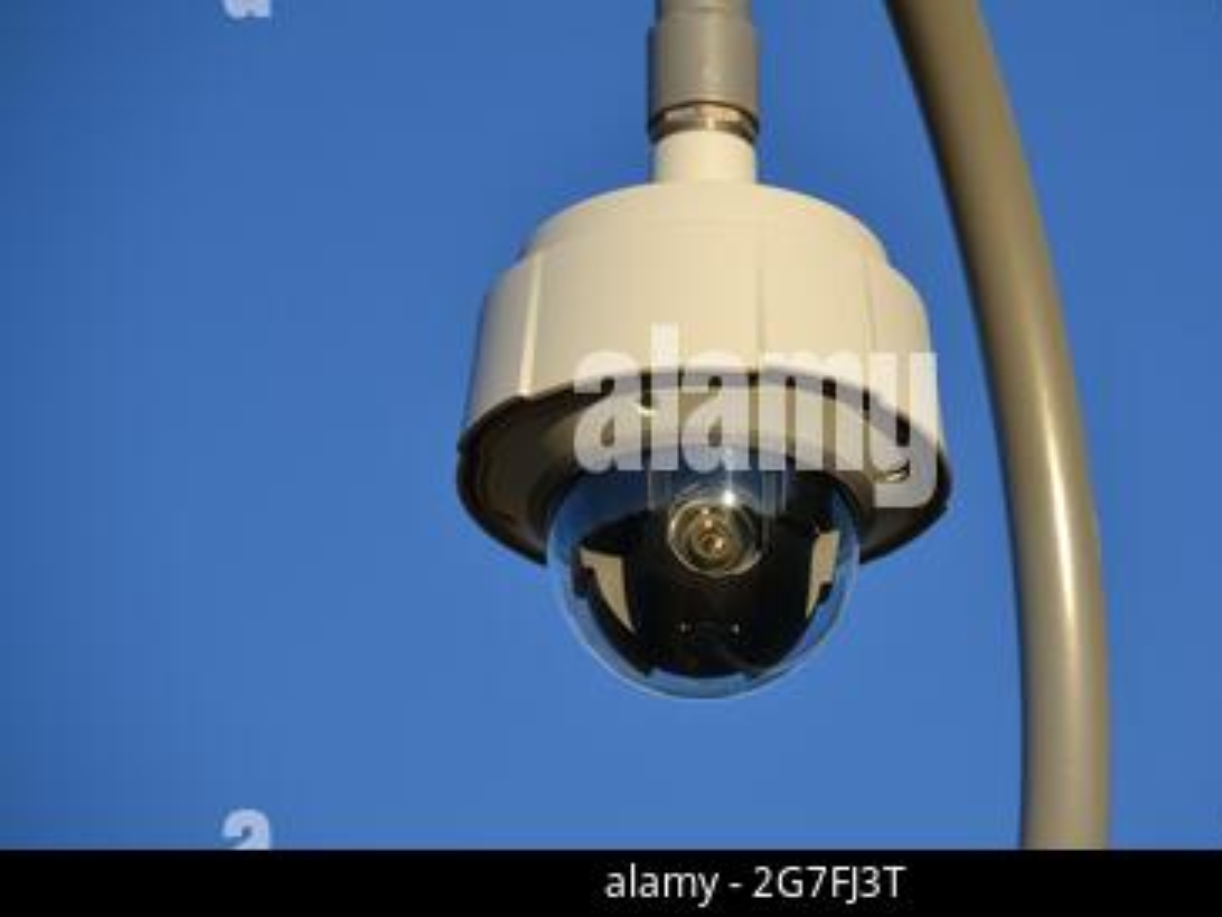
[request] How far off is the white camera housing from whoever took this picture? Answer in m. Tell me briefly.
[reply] Approximately 1.60 m.
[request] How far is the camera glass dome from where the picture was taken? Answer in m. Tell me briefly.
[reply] 1.62 m or so.
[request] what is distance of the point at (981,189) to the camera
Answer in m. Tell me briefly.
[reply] It's about 1.64 m away.
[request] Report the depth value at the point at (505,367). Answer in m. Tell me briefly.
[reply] 1.63 m.
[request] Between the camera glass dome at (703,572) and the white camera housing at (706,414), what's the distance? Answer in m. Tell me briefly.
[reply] Approximately 0.08 m.
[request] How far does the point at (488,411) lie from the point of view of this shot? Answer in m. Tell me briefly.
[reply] Depth: 1.63 m.
